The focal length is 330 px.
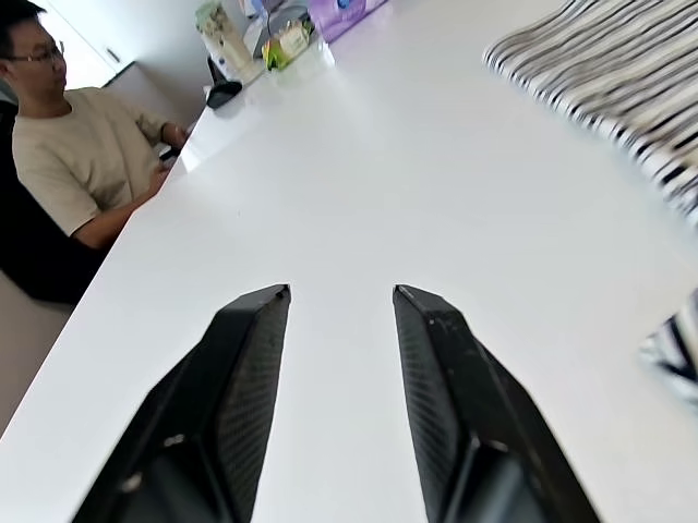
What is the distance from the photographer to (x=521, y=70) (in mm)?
242

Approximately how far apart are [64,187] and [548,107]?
108.2 cm

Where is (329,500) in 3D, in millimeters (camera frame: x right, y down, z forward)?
(-9, 95, 142)

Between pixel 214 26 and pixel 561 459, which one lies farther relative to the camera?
pixel 214 26

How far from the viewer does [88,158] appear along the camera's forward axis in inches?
35.73

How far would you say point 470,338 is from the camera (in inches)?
2.60

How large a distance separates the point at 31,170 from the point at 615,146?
45.41 inches

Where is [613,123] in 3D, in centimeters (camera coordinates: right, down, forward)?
(14.1, -8.4, 17.7)

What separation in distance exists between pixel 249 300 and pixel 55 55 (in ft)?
3.81

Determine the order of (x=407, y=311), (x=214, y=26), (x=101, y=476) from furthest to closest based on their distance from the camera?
1. (x=214, y=26)
2. (x=407, y=311)
3. (x=101, y=476)

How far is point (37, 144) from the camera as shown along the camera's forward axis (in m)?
0.83

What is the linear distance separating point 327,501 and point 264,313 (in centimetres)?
11.1

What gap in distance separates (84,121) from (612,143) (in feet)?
3.95

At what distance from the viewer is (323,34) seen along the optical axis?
1.799 ft

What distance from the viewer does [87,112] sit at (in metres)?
0.92

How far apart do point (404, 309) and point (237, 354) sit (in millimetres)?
43

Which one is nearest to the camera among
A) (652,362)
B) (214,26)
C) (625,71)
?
(652,362)

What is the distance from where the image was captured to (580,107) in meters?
0.20

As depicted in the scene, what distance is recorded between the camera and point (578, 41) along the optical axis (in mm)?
234

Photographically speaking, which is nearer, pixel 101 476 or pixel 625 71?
pixel 101 476

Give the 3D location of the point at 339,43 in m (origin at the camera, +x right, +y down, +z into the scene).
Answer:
(-0.019, -0.388, 0.541)

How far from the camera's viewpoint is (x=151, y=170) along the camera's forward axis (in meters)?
1.04
